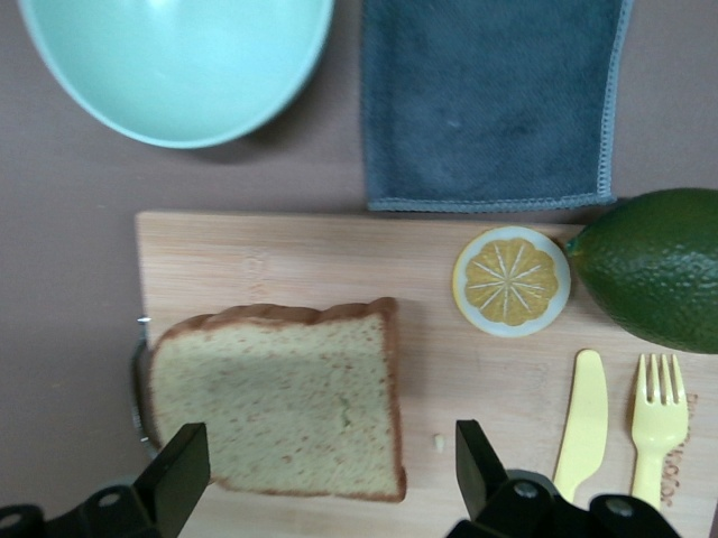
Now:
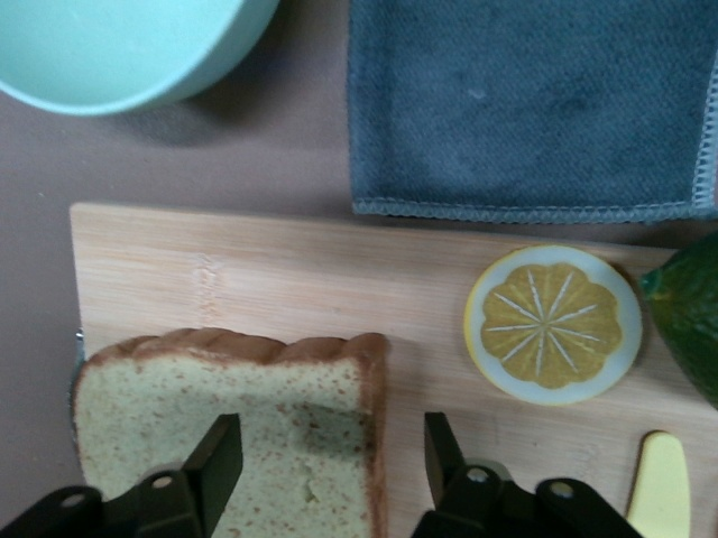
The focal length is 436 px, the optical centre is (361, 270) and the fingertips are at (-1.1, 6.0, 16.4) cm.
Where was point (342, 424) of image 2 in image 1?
[370, 363]
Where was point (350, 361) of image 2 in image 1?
[376, 316]
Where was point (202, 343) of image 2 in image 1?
[259, 313]
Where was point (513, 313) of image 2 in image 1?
[486, 274]
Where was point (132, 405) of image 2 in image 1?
[202, 367]
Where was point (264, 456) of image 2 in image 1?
[310, 395]
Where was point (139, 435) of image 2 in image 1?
[207, 391]
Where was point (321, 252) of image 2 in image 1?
[345, 240]
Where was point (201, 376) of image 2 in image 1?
[259, 338]
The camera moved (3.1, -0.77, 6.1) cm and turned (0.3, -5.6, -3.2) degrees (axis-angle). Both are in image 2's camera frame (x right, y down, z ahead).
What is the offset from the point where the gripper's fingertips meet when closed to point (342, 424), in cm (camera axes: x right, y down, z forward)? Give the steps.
In image 1: (370, 363)
Lens distortion: small
Without the rotation = (370, 363) rotated by (-0.3, 5.6, 3.2) degrees = (408, 368)
Disparity in x = 408 - 342 = 66 px
Pixels from centre = 408 - 361 = 47 px
Depth = (focal length * move right - pixels from centre * move ahead) / disparity = (436 * 3.1 - 47 * 6.1) / 66 = (1351.6 - 286.7) / 66 = 1064.9 / 66 = 16.1 cm
Right of the camera = (x - centre x) * depth / focal length = (342 - 361) * 16.1 / 436 = -0.7 cm
Down from the camera = (y - centre y) * depth / focal length = (424 - 270) * 16.1 / 436 = 5.7 cm
Offset = (right, down, depth) - fingertips = (-0.7, 5.7, 16.1) - (-1.1, 6.0, 16.4) = (0.4, -0.3, -0.3) cm
Would the fingertips close on that exact spot? yes
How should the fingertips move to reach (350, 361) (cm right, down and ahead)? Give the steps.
In image 1: (376, 316)
Lens distortion: small
Without the rotation = (376, 316) rotated by (-0.3, 5.6, 3.2) degrees = (416, 321)
Disparity in x = 416 - 350 = 66 px
Pixels from centre = 416 - 361 = 55 px
Depth = (focal length * move right - pixels from centre * move ahead) / disparity = (436 * 3.1 - 55 * 6.1) / 66 = (1351.6 - 335.5) / 66 = 1016.1 / 66 = 15.4 cm
Right of the camera = (x - centre x) * depth / focal length = (350 - 361) * 15.4 / 436 = -0.4 cm
Down from the camera = (y - centre y) * depth / focal length = (361 - 270) * 15.4 / 436 = 3.2 cm
Offset = (right, down, depth) - fingertips = (-0.4, 3.2, 15.4) - (-1.1, 6.0, 16.4) = (0.7, -2.8, -1.0) cm
Would the fingertips close on that exact spot? no
